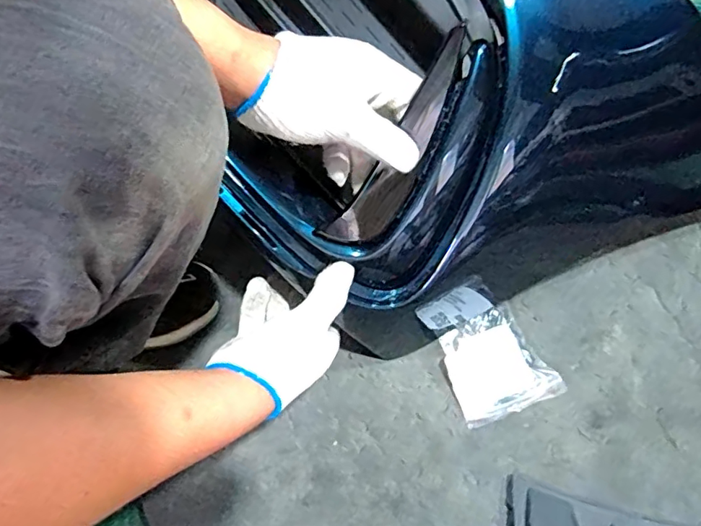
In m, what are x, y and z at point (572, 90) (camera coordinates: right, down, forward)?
(0.232, -0.180, 0.547)

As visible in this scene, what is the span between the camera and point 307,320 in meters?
0.44

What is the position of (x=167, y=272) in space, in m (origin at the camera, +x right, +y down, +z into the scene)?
(-0.115, 0.006, 0.328)

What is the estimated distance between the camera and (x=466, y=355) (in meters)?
0.56

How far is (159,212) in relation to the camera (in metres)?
0.26

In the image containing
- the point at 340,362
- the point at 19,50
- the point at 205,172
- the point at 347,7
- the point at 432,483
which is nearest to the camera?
the point at 19,50

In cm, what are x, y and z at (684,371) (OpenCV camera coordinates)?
(35.6, 11.5, 55.9)

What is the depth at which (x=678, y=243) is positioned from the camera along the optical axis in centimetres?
63.4

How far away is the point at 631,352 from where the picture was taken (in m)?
0.57

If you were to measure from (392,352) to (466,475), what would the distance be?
14.1 cm

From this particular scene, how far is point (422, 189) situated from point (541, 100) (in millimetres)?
202

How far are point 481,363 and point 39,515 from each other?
0.43 meters

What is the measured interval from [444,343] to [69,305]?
40.7 cm

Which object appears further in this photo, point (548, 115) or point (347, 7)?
point (548, 115)

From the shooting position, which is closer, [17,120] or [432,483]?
[17,120]

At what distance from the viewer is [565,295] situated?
604mm

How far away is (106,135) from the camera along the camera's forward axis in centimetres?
20.4

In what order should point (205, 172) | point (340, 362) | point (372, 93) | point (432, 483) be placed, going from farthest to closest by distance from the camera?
point (340, 362) → point (432, 483) → point (372, 93) → point (205, 172)

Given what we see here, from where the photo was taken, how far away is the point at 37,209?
209 mm

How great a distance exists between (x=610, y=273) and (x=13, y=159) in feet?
1.98

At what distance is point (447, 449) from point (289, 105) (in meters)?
0.37

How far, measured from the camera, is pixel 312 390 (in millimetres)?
553
